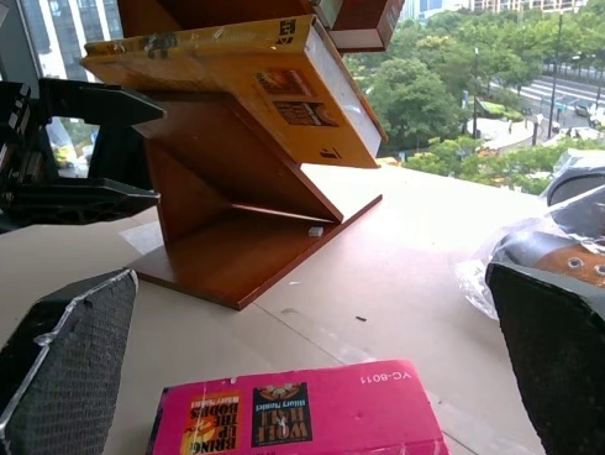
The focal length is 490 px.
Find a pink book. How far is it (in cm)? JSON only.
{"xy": [336, 445], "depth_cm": 23.0}
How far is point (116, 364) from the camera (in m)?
0.09
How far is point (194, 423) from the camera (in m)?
0.26
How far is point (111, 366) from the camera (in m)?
0.09
